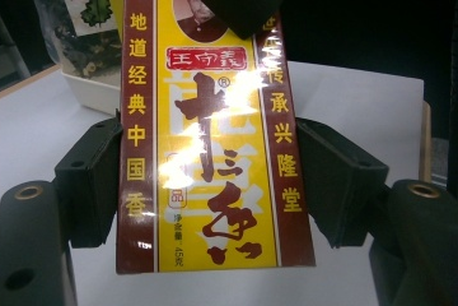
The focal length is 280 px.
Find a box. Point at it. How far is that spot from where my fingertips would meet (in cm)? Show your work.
Where the fingertips would meet: pixel (201, 141), depth ~ 10.8 cm
Box: pixel (213, 211), depth ~ 7.6 cm
Ahead = object depth - fingertip depth = 7.6 - 10.8 = -3.2 cm
Right of the fingertips ~ 0.2 cm
Down from the fingertips ~ 2.0 cm
Total distance = sqrt(ahead**2 + right**2 + down**2) = sqrt((-3.2)**2 + 0.2**2 + 2.0**2) = 3.8 cm
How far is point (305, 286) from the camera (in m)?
0.17
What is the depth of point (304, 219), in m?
0.08
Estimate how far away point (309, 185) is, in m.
0.08
